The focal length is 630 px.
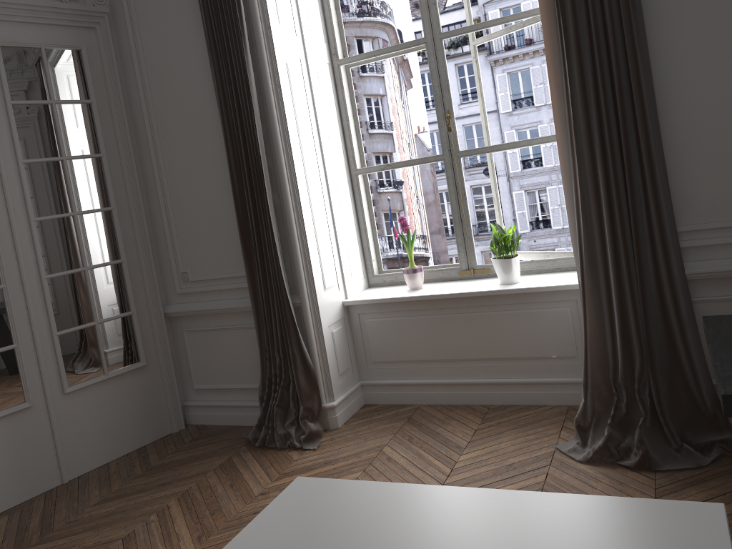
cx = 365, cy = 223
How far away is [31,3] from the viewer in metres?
3.63

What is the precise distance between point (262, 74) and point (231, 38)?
279 millimetres

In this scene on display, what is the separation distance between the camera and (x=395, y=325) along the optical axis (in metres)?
3.93

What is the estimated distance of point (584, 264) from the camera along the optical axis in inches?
115

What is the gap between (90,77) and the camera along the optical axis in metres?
3.88

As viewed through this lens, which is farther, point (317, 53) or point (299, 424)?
point (317, 53)

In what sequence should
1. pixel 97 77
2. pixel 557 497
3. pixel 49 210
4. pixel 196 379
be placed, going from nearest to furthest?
1. pixel 557 497
2. pixel 49 210
3. pixel 97 77
4. pixel 196 379

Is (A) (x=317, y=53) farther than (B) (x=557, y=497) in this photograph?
Yes

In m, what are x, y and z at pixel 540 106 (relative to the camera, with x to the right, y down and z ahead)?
(1.79, -1.19, 6.48)

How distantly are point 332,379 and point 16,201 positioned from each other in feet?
6.76

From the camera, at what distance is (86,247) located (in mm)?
3803

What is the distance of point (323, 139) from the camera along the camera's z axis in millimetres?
3999

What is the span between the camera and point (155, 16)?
3.95 meters

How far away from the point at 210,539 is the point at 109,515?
2.31ft

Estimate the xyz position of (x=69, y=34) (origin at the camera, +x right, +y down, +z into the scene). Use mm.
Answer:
(-1793, -1141, 3824)

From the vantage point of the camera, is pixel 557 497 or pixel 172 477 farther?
pixel 172 477

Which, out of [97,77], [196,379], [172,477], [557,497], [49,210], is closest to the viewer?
[557,497]

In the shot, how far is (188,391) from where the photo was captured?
4.25 meters

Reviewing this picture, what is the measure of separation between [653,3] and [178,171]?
2841 mm

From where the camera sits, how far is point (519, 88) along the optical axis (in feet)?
21.5

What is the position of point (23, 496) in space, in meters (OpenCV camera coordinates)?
(-1.86, 1.48, 3.43)

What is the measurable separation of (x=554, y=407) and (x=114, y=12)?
3633 millimetres

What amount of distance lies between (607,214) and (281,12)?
7.15 feet
